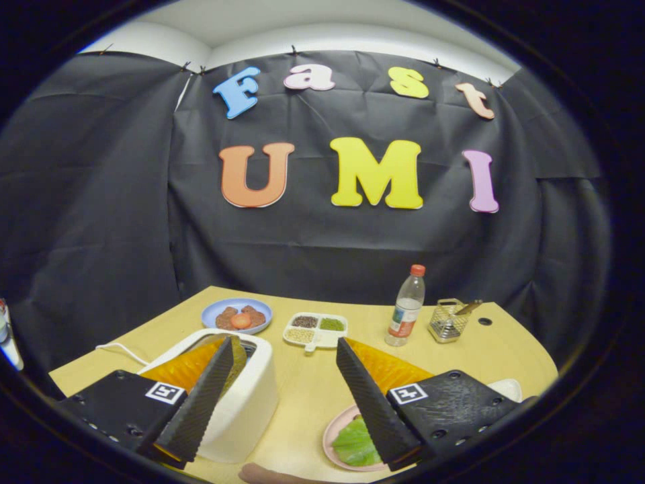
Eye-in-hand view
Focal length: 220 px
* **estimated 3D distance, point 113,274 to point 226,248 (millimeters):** 499
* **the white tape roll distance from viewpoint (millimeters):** Not in the image
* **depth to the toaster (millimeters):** 140
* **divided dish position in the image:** 316,330
